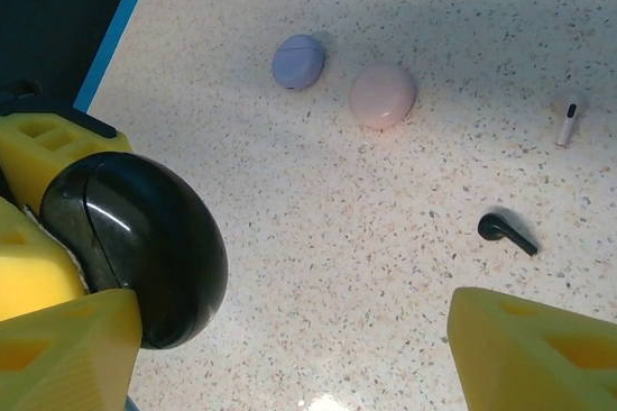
Q1. Tool tip moves 9 cm along its heading. Still short of the pale pink earbud @ 568,121 afterwards? Reply YES or NO.
A1. YES.

Q2. how much distance between gripper fingers and the lavender case @ 297,61
A2. Approximately 29.8 cm.

Q3. How far forward is the pink case @ 383,94, measured from the fingertips along where the gripper points?
A3. Approximately 22.6 cm.

Q4. How far are the gripper fingertips from the black earbud @ 507,231?
A4. Approximately 19.1 cm.

Q5. so is the pale pink earbud @ 568,121 left of the tool tip or what
Reply YES or NO.
A5. NO.

